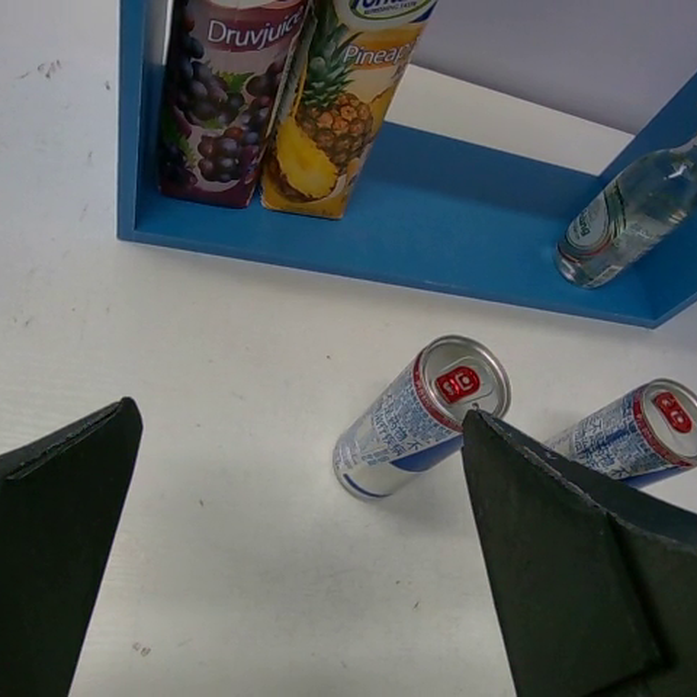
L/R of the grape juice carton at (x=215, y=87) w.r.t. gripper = Left
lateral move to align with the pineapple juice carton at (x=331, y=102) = Right by 0.9cm
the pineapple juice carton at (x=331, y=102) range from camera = 37.3cm
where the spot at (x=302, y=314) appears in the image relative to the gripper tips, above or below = Above
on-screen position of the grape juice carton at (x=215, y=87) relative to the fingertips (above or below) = Above
